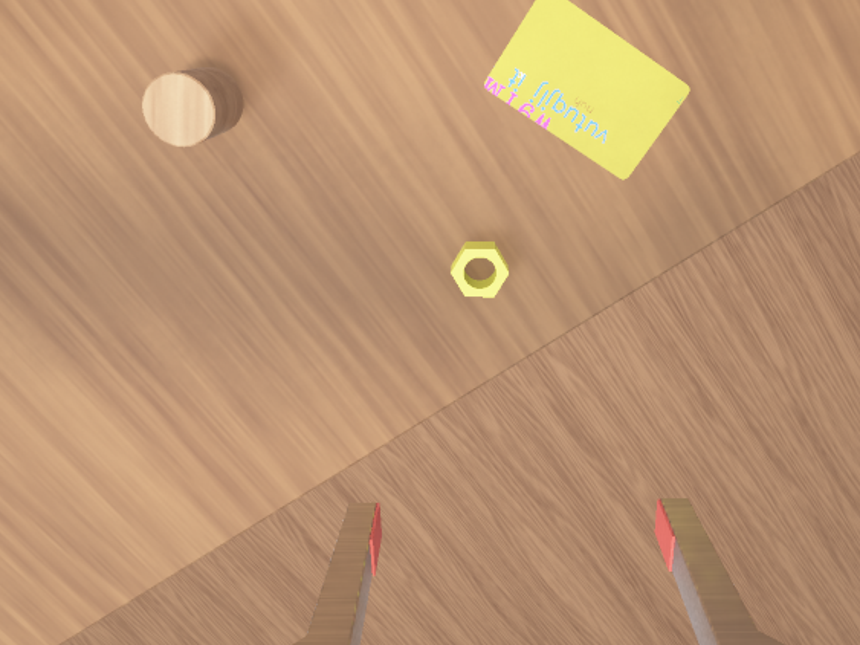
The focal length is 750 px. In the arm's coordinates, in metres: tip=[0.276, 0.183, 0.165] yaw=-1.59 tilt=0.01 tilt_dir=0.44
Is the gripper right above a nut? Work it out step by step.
Nut: pixel (480, 285)
Spot straight below the gripper: (495, 260)
Gap right in the picture ≈ -0.009 m
Gap up in the picture ≈ -0.011 m
Picture right, in the arm's axes = (cos(yaw), sin(yaw)) = (cos(-1.59), sin(-1.59)) = (-0.019, -1.000)
Picture up, in the arm's axes = (-sin(yaw), cos(yaw)) = (1.000, -0.019)
Move = gap right × picture right + gap up × picture up = -0.009 × (-0.019, -1.000) + (-0.011) × (1.000, -0.019) = (-0.011, 0.009) m
Target = tip + move = (0.276, 0.183) + (-0.011, 0.009) = (0.265, 0.192) m
Distance to move = √((-0.011)² + 0.009²) = 0.014 m
Lined up (within 0.02 m)? 0.014 < 0.02, so yes
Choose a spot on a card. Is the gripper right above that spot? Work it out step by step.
Card: pixel (585, 84)
Spot straight below the gripper: (495, 260)
Gap right in the picture ≈ 0.044 m
Gap up in the picture ≈ 0.088 m
Picture right, in the arm's axes = (cos(yaw), sin(yaw)) = (cos(-1.59), sin(-1.59)) = (-0.019, -1.000)
Picture up, in the arm's axes = (-sin(yaw), cos(yaw)) = (1.000, -0.019)
Move = gap right × picture right + gap up × picture up = 0.044 × (-0.019, -1.000) + 0.088 × (1.000, -0.019) = (0.087, -0.046) m
Target = tip + move = (0.276, 0.183) + (0.087, -0.046) = (0.363, 0.137) m
Distance to move = √(0.087² + (-0.046)²) = 0.098 m
Lined up (within 0.02 m)? 0.098 ≥ 0.02, so no
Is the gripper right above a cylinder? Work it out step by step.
Cylinder: pixel (191, 106)
Spot straight below the gripper: (495, 260)
Gap right in the picture ≈ -0.133 m
Gap up in the picture ≈ 0.085 m
Picture right, in the arm's axes = (cos(yaw), sin(yaw)) = (cos(-1.59), sin(-1.59)) = (-0.019, -1.000)
Picture up, in the arm's axes = (-sin(yaw), cos(yaw)) = (1.000, -0.019)
Move = gap right × picture right + gap up × picture up = -0.133 × (-0.019, -1.000) + 0.085 × (1.000, -0.019) = (0.088, 0.131) m
Target = tip + move = (0.276, 0.183) + (0.088, 0.131) = (0.364, 0.314) m
Distance to move = √(0.088² + 0.131²) = 0.158 m
Lined up (within 0.02 m)? 0.158 ≥ 0.02, so no
